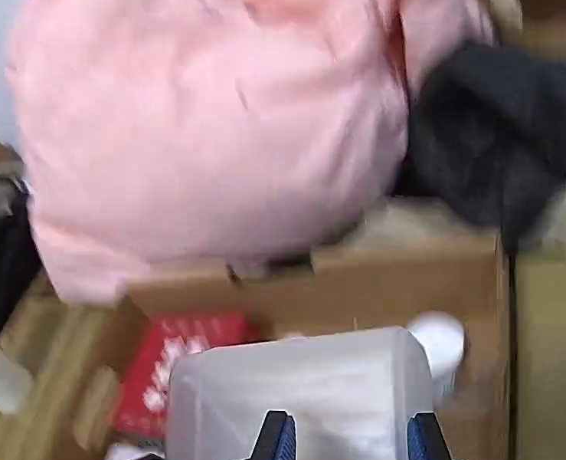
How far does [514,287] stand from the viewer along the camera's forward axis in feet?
0.971

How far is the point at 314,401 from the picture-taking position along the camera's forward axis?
14.7cm

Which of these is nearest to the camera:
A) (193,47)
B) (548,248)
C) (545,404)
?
(545,404)

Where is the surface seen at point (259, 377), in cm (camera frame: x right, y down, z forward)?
(-0.9, 5.2, 16.1)

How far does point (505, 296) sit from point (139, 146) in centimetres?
27.5

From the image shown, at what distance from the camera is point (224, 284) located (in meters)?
0.341

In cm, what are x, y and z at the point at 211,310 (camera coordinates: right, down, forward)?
(-5.7, 6.2, 36.3)

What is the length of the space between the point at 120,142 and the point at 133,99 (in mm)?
36

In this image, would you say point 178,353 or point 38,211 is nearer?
point 178,353

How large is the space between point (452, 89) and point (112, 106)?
261 mm

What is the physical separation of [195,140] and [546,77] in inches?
9.51

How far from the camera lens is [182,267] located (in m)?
0.374

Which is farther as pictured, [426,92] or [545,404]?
[426,92]

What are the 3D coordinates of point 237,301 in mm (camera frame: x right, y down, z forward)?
(-35, 53, 348)

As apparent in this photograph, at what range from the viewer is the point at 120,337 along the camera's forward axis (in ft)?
1.244

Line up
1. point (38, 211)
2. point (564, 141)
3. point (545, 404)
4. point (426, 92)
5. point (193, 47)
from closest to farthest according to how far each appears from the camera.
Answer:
1. point (545, 404)
2. point (564, 141)
3. point (426, 92)
4. point (193, 47)
5. point (38, 211)

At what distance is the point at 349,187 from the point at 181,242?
137 millimetres

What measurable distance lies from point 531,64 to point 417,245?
14.8 cm

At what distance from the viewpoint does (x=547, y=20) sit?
0.351m

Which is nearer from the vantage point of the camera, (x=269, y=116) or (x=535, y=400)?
(x=535, y=400)

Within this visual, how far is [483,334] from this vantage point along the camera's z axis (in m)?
0.276

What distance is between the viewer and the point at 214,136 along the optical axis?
0.327 meters

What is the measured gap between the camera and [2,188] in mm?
727
